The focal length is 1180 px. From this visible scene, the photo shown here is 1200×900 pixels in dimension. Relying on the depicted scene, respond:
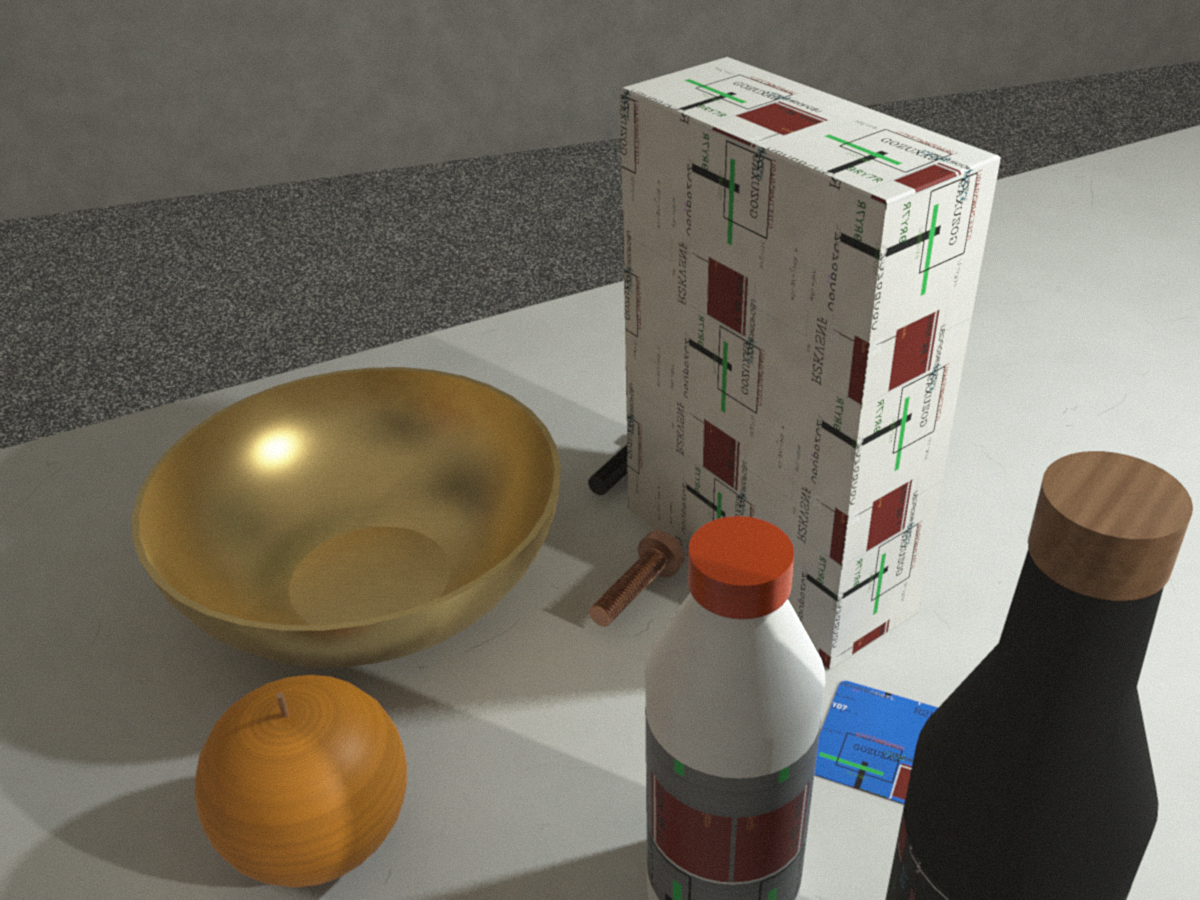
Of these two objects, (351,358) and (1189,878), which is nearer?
(1189,878)

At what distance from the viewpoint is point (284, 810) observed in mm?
402

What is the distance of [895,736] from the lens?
0.49 meters

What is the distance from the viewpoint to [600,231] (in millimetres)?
2382

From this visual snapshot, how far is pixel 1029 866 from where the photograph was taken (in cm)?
28.3

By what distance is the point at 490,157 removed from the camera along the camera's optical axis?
2.70 m

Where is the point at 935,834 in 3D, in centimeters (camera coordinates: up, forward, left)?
(-9.8, 30.1, -8.5)

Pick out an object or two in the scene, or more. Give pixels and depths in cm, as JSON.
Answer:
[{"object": "box", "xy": [797, 328], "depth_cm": 45.0}]

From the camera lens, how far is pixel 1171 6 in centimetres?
296.2

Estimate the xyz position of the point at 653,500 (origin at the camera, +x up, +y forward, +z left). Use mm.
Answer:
(-25, 590, -27)

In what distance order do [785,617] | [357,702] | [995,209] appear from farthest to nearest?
[995,209]
[357,702]
[785,617]

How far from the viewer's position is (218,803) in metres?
0.41

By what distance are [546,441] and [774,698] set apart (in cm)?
23.9

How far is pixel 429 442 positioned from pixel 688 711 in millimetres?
303

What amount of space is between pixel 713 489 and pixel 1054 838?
0.911 ft

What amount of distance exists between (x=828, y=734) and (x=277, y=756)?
0.22 meters

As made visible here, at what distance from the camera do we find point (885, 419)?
17.79 inches

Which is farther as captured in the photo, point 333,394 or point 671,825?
point 333,394
